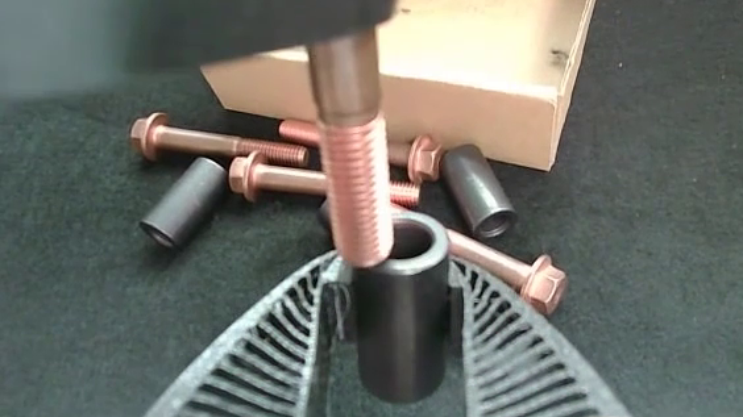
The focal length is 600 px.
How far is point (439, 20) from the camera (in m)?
0.32
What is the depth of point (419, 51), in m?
0.30
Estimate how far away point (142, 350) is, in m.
0.21
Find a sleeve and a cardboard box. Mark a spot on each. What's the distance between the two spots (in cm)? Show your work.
Sleeve: pixel (398, 341), depth ~ 11.5 cm
Cardboard box: pixel (435, 112), depth ~ 23.1 cm
Offset in the image plane ~ 5.6 cm
Depth offset = 23.1 - 11.5 = 11.6 cm
Total distance = sqrt(offset in the image plane**2 + depth offset**2) = sqrt(5.6**2 + 11.6**2) = 12.9 cm
